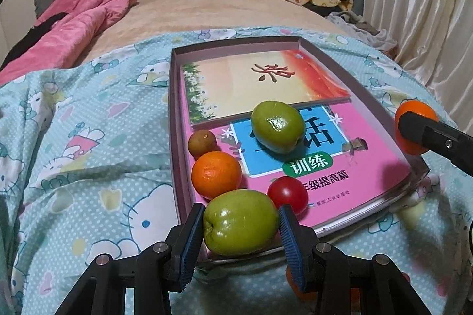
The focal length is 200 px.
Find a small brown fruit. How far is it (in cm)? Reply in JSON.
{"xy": [202, 143], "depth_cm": 16.3}
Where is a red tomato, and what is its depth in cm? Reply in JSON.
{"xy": [287, 195], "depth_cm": 13.5}
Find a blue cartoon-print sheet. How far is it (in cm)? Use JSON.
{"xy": [85, 162], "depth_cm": 15.3}
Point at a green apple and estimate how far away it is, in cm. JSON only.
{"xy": [240, 220], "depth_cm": 9.4}
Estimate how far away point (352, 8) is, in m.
1.17
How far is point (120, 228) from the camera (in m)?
0.14
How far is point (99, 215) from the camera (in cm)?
14.4
